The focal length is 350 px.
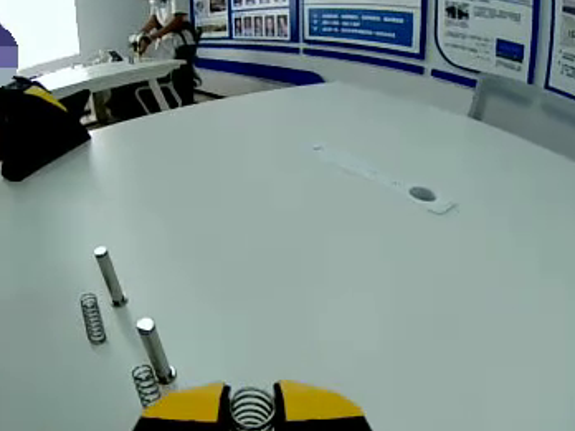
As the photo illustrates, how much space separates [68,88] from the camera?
1707mm

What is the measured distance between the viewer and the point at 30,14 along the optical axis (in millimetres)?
2857

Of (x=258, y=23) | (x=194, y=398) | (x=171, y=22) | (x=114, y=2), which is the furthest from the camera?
(x=114, y=2)

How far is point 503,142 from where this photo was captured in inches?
28.35

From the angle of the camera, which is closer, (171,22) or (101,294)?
(101,294)

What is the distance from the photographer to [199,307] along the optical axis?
280 mm

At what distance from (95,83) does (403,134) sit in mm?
1913

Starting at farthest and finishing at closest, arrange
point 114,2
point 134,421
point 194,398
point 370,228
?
1. point 114,2
2. point 370,228
3. point 134,421
4. point 194,398

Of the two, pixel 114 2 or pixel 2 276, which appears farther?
pixel 114 2

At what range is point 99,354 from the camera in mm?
227

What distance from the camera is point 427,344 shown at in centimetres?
24.9

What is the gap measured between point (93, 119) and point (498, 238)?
4.309 metres

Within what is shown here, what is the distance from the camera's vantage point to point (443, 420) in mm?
189

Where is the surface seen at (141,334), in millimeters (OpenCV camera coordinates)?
(-87, 72, 188)

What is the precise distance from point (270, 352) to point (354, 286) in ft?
0.339

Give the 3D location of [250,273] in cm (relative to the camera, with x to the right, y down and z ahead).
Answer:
(-3.4, 5.4, 32.1)

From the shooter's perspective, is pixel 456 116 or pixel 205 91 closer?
pixel 456 116

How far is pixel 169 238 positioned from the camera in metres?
0.365

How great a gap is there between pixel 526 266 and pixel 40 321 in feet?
1.648

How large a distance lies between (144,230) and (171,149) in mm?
269

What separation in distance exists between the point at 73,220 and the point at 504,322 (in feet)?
1.656

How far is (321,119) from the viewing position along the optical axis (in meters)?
0.764

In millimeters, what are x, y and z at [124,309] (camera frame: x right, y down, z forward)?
(-140, 82, 272)
